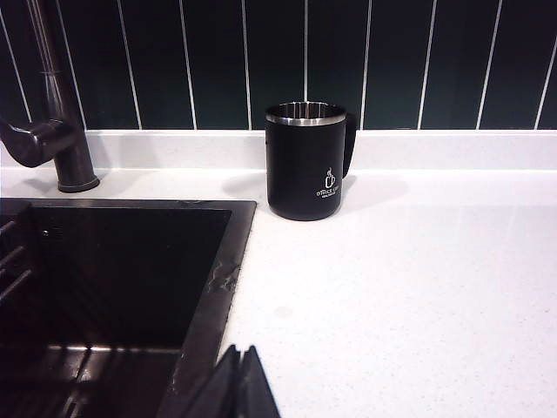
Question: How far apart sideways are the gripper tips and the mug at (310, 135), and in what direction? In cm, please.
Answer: right: 3cm

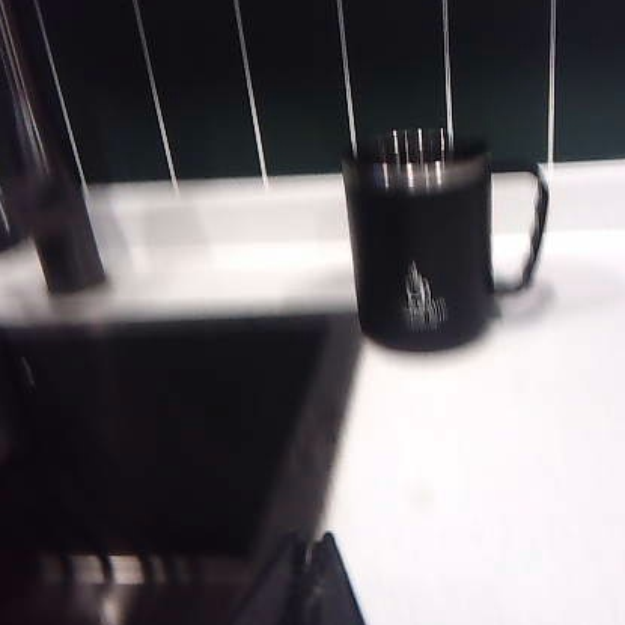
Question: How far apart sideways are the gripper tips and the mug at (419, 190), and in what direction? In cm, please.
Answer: right: 2cm

